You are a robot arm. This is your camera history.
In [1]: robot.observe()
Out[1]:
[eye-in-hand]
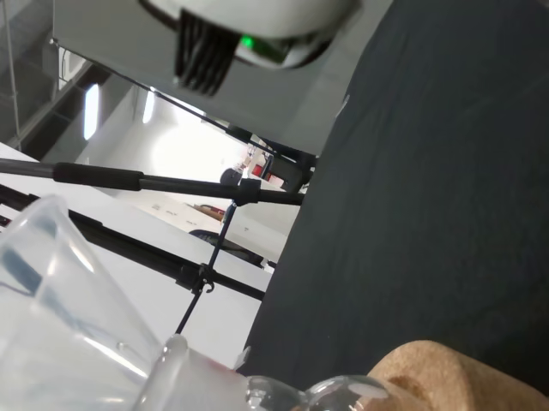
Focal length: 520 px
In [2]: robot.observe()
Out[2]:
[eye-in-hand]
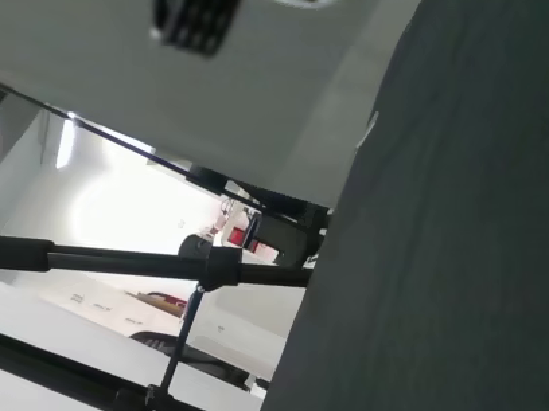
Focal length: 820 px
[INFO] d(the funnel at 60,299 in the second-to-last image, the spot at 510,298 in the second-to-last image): 0.4 feet.
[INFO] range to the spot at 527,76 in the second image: 1.2 feet.
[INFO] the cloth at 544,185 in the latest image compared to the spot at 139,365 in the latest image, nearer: The cloth at 544,185 in the latest image.
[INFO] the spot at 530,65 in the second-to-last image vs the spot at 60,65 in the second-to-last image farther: The spot at 60,65 in the second-to-last image.
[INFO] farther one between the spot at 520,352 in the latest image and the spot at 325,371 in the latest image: The spot at 325,371 in the latest image.
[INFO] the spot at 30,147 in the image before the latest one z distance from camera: 18.8 feet.
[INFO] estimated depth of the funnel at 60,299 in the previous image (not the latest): 0.4 feet.
